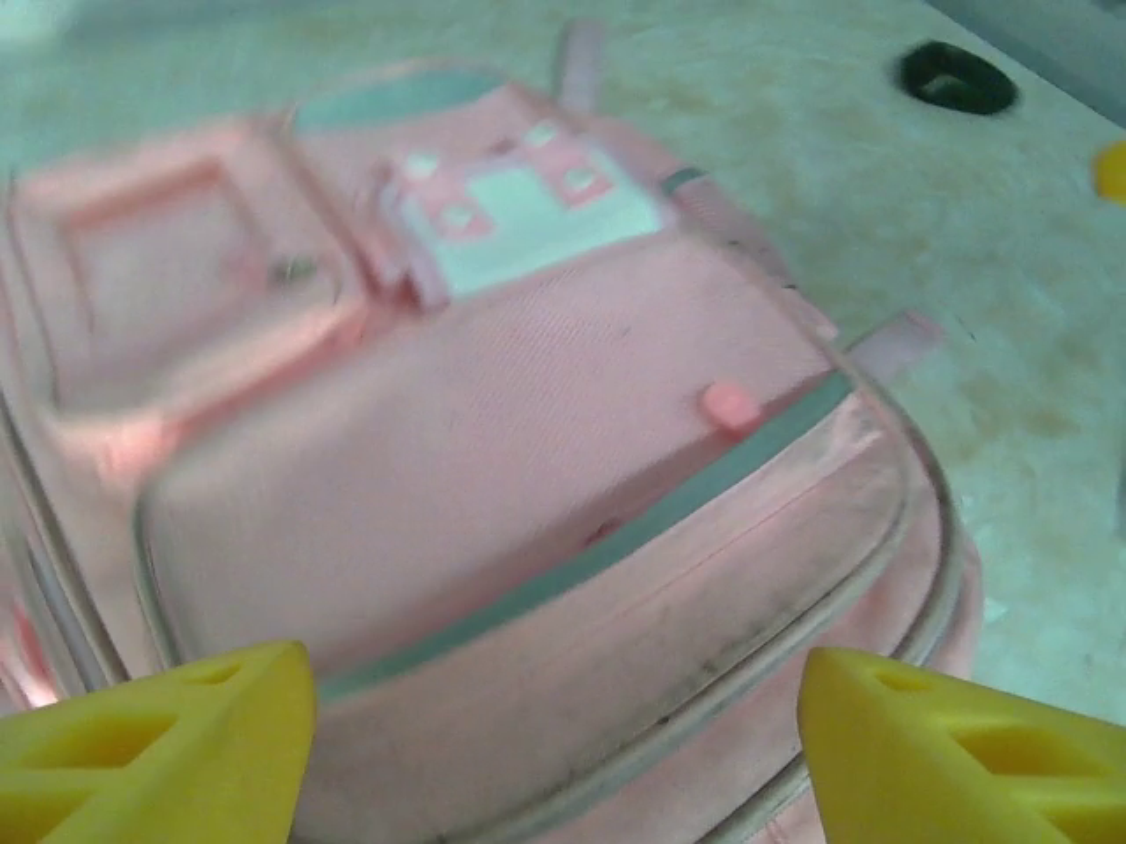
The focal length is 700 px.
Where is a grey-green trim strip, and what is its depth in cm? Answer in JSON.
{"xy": [822, 400], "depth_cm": 22.1}
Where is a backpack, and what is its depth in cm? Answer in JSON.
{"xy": [409, 373], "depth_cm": 22.4}
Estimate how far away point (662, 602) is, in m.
0.184
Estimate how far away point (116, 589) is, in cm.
19.6
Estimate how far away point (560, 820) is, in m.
0.157
